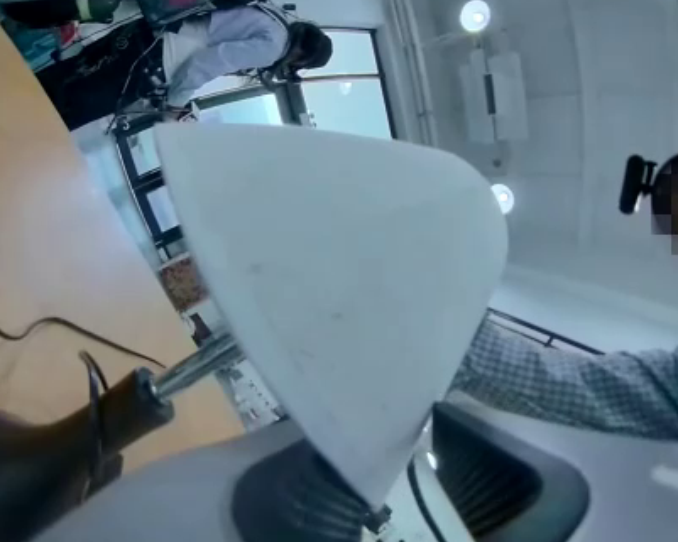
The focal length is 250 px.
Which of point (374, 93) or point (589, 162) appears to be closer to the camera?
point (589, 162)

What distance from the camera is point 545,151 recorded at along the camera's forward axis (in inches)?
104.33

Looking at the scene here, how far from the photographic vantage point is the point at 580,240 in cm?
260.8

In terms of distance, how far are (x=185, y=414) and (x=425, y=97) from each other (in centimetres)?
481.9

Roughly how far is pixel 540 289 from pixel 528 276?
39.7cm

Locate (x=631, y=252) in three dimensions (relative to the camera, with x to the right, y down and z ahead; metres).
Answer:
(3.787, -0.312, 1.996)

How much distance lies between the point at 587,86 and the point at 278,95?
413.5 cm

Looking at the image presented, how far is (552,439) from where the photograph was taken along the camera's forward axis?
55 millimetres

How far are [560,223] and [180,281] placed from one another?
205.07 inches

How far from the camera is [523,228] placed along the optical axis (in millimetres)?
3362

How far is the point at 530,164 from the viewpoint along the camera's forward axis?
9.565 ft

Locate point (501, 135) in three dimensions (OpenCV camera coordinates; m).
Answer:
(2.344, -2.109, 3.086)

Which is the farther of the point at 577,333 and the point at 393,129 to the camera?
the point at 393,129

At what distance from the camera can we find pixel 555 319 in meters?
2.514

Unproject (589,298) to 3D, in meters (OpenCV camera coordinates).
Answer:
(3.533, 0.362, 2.539)

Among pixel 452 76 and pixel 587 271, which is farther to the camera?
pixel 452 76

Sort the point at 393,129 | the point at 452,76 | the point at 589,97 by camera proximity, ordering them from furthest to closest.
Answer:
the point at 393,129 → the point at 452,76 → the point at 589,97

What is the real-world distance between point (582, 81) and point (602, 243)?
2.228 metres

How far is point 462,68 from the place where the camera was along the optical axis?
3.091 meters

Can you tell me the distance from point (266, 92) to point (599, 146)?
14.952 feet

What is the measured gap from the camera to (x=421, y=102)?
3.723 metres

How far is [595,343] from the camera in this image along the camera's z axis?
1959 millimetres

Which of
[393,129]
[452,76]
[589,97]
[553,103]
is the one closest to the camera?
[589,97]
